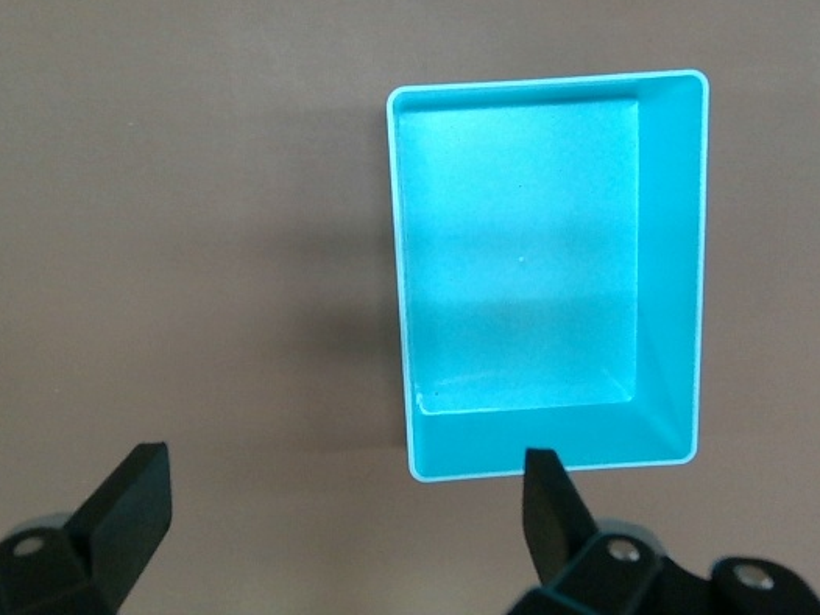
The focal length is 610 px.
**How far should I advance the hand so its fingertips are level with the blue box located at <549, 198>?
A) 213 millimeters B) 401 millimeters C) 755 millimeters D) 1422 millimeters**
B

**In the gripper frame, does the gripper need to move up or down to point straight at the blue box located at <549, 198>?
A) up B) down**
A

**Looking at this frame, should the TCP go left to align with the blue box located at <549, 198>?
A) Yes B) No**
B

